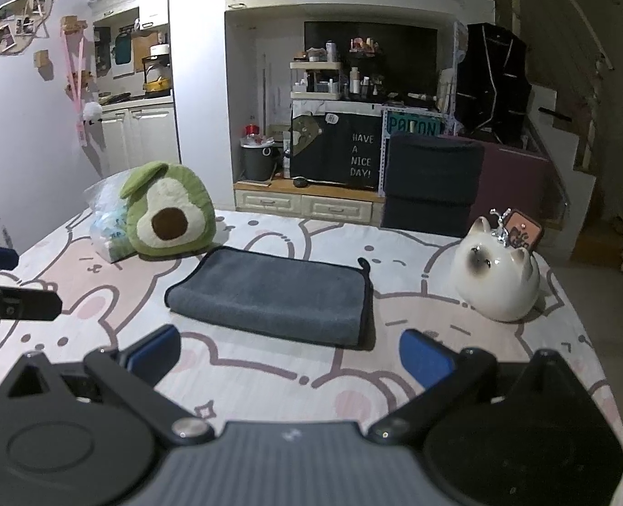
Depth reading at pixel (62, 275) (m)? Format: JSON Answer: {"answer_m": 0.6}
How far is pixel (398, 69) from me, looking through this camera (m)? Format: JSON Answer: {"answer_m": 2.1}
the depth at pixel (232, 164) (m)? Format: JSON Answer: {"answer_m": 2.3}
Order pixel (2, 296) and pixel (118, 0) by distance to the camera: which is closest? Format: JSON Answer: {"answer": "pixel (2, 296)"}
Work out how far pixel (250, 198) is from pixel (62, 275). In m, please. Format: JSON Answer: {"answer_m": 1.9}
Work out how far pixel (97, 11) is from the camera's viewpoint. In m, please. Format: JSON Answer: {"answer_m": 1.9}
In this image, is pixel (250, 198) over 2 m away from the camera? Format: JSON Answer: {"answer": true}
